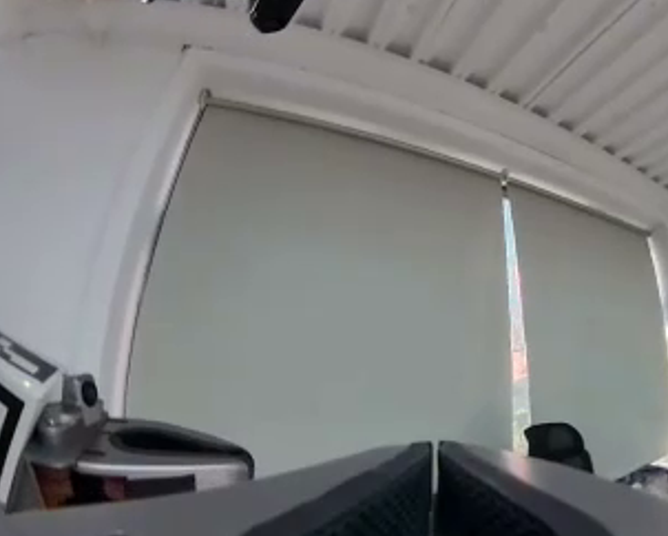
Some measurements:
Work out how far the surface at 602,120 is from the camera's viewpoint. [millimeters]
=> 1739 mm.
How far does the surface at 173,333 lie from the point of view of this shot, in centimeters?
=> 135.5 cm.
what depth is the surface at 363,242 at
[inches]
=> 64.7 in.
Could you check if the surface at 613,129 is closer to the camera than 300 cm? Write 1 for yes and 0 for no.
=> 1
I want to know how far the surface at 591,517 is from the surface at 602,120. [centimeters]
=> 268.8 cm.
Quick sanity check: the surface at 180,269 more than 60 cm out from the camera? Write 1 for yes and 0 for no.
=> 1
